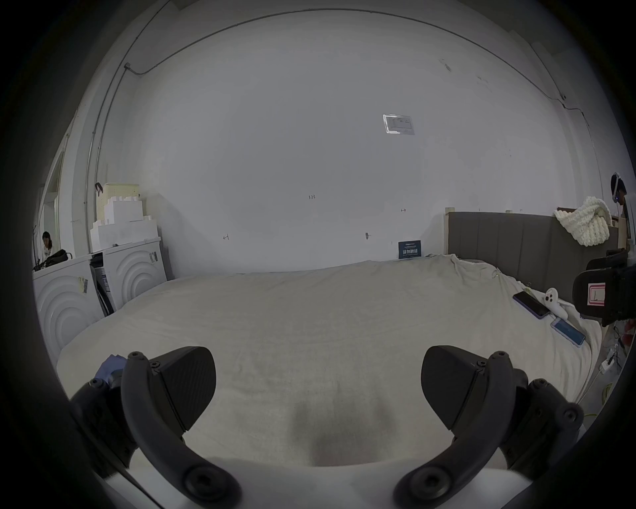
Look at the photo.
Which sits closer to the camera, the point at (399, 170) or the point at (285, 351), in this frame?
point at (285, 351)

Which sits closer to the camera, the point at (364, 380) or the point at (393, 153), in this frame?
point at (364, 380)

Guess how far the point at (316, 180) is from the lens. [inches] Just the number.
45.5

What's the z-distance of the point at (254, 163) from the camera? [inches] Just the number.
45.0

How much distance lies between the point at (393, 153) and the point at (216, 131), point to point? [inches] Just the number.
51.9

